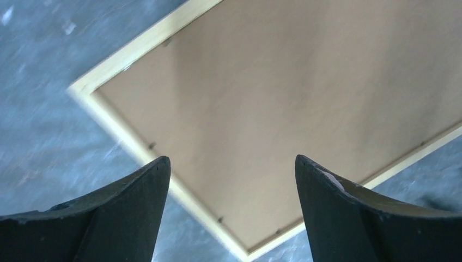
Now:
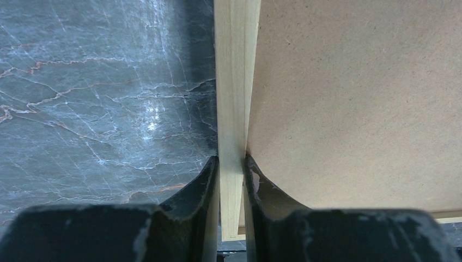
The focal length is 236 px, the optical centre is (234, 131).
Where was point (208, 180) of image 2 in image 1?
on the gripper
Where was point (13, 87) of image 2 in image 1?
[32, 160]
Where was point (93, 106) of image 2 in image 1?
[66, 165]
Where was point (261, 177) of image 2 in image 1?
on the gripper
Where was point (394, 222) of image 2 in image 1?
on the gripper
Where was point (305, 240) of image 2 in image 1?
on the gripper
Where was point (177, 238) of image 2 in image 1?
on the gripper
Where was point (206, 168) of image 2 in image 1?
on the gripper
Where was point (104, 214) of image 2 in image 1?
on the gripper
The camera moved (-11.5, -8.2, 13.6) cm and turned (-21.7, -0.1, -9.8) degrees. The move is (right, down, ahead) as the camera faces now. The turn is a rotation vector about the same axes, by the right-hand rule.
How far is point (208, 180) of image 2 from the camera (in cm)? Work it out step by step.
In image 1: it moves with the camera, so can't triangulate
Depth ≈ 9.9 cm
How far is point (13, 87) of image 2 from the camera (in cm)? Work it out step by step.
In image 1: (32, 160)
Lens distortion: small
Corrected for the turn = (32, 160) rotated by (21.7, 0.1, 9.8) degrees = (27, 32)
Disparity in y = 32 - 87 = -55 px
Pixels from centre = 32 - 131 = -99 px
Depth = (focal length × move down - pixels from centre × move ahead) / disparity = (236 × (-8.2) - (-99) × 13.6) / (-55) = (-1935.2 - (-1346.4)) / (-55) = -588.8 / (-55) = 10.7 cm
